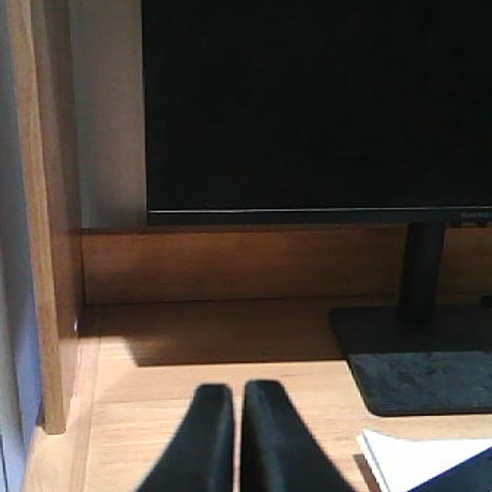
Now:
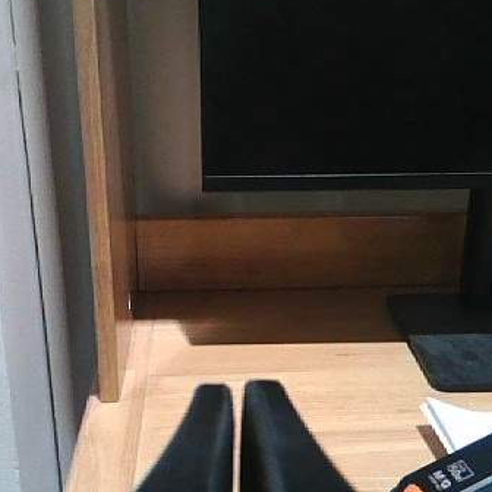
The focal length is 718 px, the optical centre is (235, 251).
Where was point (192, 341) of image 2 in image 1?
[139, 362]
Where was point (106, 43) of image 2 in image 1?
[47, 81]
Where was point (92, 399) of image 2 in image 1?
[38, 430]
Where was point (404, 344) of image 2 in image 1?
[345, 363]
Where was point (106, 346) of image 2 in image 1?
[50, 382]
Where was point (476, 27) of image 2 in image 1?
[417, 67]
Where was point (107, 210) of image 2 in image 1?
[51, 251]
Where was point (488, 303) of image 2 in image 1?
[424, 319]
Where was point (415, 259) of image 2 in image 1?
[356, 272]
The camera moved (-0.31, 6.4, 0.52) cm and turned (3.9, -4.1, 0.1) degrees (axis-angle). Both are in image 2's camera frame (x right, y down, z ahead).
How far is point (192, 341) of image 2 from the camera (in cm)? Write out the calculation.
Match in image 1: (139, 362)
Lens distortion: small
With the camera's turn undone = (139, 362) rotated by (-3.9, 4.1, -0.1) degrees = (190, 412)
Shift in y = 412 - 341 = 71 px
Pixels from centre = 412 - 251 = 161 px
Depth = (focal length * move down - pixels from centre * move ahead) / shift = (718 * 6.4 - 161 * 0.52) / 71 = (4595.2 - 83.72) / 71 = 4511.48 / 71 = 63.5 cm
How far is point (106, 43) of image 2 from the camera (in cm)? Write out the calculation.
Match in image 1: (47, 81)
Lens distortion: small
With the camera's turn undone = (47, 81) rotated by (-3.9, 4.1, -0.1) degrees = (103, 134)
Shift in y = 134 - 43 = 91 px
Pixels from centre = 134 - 251 = -117 px
Depth = (focal length * move down - pixels from centre * move ahead) / shift = (718 * 6.4 - (-117) * 0.52) / 91 = (4595.2 - (-60.84)) / 91 = 4656.04 / 91 = 51.2 cm
